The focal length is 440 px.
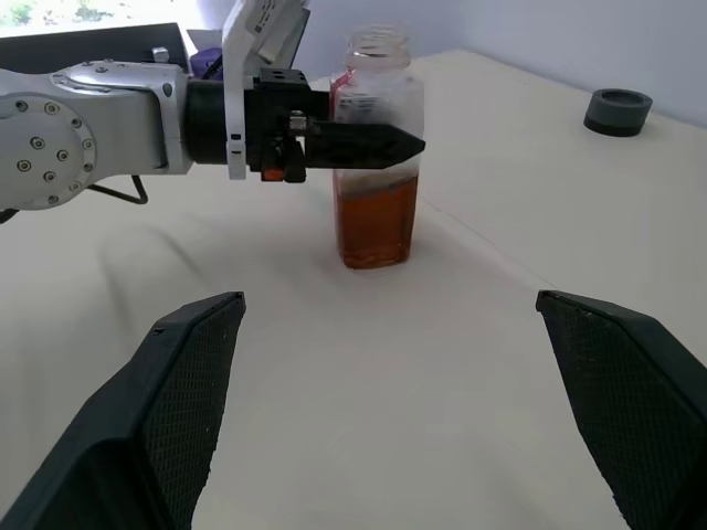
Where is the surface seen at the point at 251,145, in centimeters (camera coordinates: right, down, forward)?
(-5.8, -7.1, 25.8)

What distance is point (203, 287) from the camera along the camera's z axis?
30.7 centimetres

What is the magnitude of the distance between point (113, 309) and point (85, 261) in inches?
2.64

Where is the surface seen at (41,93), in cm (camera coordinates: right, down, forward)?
(-15.1, -8.4, 21.2)

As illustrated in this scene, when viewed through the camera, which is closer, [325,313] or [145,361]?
[145,361]

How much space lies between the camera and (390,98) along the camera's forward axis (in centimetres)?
25.1

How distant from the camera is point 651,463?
2.60 inches

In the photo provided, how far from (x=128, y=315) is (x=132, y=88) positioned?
0.470 ft

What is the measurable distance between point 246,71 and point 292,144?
0.050 meters

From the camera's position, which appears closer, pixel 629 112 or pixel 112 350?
pixel 112 350

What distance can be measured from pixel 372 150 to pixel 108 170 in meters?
0.152

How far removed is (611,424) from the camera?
0.076m

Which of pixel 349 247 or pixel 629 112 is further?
pixel 629 112

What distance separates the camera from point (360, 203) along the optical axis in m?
0.288

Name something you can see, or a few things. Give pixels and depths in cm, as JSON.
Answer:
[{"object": "reddish-brown drink", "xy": [377, 225], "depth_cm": 30.3}]

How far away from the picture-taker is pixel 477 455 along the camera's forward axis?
0.212m

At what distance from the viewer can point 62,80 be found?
0.754ft

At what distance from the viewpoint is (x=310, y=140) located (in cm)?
24.7
